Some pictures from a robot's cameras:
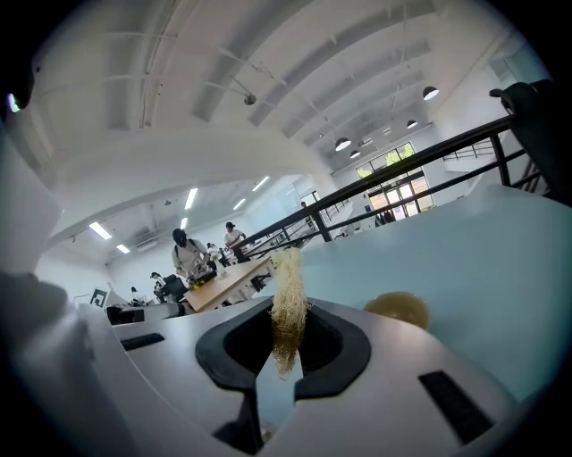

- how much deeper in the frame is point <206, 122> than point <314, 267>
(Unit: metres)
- Depth difference is 1.55 metres.
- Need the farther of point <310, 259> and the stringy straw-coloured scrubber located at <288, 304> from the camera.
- Point <310, 259>, by depth.
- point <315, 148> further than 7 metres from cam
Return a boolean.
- False
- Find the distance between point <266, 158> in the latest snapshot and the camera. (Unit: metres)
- 3.26 metres, roughly.
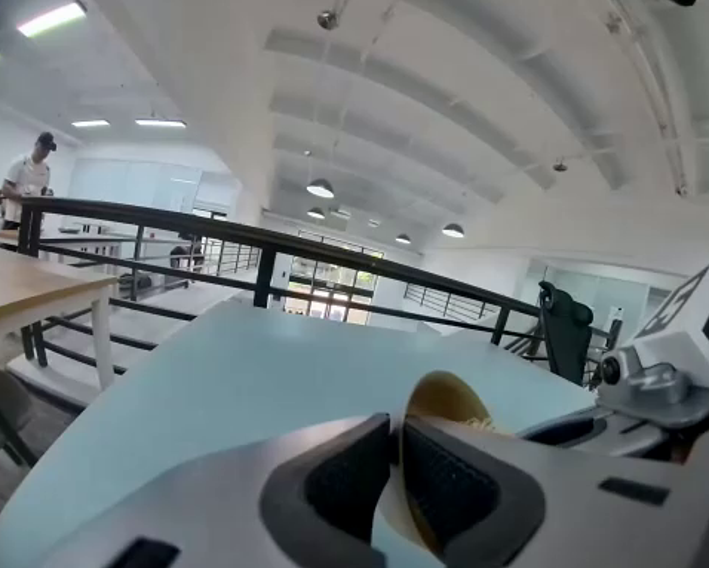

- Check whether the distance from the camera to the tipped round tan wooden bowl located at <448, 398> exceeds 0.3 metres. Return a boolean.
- False
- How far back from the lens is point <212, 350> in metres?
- Depth: 0.39 metres.
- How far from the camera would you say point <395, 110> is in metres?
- The camera is 3.35 metres from point <395, 110>.
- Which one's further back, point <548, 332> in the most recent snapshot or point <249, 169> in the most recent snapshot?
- Probably point <249, 169> in the most recent snapshot.
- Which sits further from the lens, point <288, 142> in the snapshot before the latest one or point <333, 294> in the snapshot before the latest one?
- Point <288, 142> in the snapshot before the latest one is farther.
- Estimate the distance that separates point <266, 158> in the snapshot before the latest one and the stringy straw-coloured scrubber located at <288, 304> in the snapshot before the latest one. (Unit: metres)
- Straight line: 3.75 metres.
